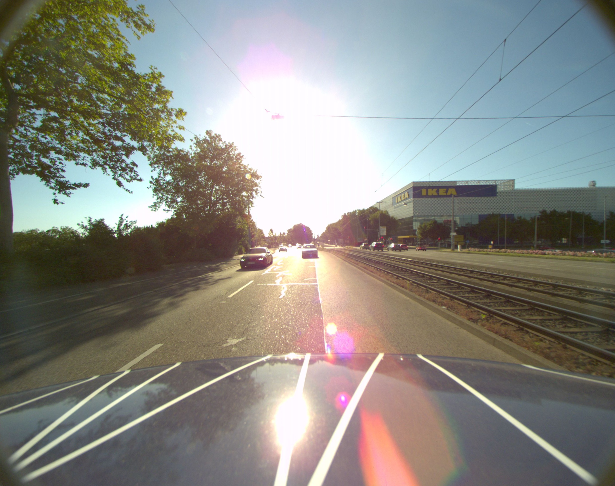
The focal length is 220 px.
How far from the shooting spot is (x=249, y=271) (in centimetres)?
1414

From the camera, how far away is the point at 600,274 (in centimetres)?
1095

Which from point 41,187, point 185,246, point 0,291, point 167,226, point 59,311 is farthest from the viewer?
point 167,226

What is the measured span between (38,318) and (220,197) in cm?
2392

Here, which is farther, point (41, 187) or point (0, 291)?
point (41, 187)

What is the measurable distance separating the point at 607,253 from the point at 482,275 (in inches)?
958

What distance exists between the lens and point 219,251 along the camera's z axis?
25267 mm

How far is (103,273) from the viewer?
403 inches

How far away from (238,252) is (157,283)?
19.6 metres

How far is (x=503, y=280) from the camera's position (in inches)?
378

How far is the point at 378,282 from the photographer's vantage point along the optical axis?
818cm

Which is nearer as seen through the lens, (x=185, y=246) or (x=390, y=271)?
(x=390, y=271)

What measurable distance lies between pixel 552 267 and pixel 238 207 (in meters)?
26.3

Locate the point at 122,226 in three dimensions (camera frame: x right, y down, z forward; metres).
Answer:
(-10.95, -1.10, 12.67)

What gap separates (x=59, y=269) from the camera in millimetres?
8706

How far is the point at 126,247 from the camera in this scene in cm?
1349

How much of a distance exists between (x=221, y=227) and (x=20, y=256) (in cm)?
1767

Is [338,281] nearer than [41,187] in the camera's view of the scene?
Yes

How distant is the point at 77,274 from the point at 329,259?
1620 centimetres

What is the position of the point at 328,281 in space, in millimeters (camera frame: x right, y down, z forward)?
(859, 1532, 9275)

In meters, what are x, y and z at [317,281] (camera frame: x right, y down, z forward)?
(0.39, 1.55, 9.36)

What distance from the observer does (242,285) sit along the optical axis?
9.26m

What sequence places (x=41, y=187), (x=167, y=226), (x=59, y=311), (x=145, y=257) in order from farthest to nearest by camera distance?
1. (x=167, y=226)
2. (x=145, y=257)
3. (x=41, y=187)
4. (x=59, y=311)
